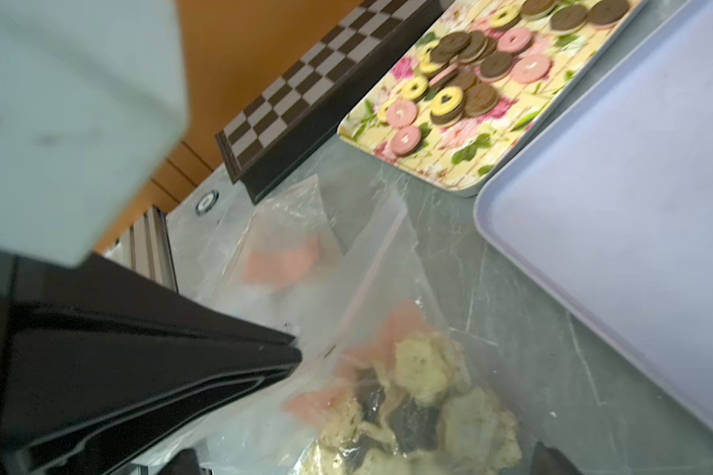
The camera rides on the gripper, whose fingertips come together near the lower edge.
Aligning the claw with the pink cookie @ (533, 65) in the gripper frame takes 5.7 in right and 2.0 in up.
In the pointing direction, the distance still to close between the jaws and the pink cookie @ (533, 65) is 12.9 in.
